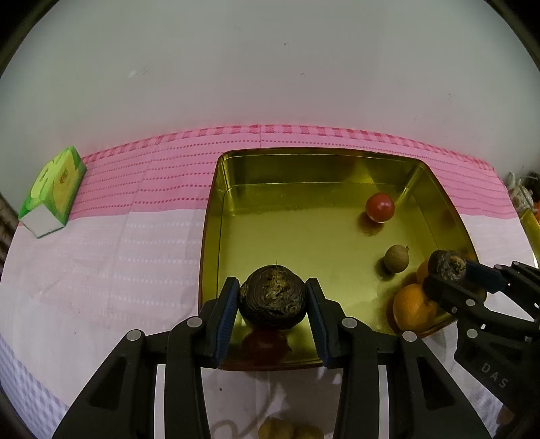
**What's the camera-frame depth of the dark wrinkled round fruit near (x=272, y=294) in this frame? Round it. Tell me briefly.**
That's 10 cm.

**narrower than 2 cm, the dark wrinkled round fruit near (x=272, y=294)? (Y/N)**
N

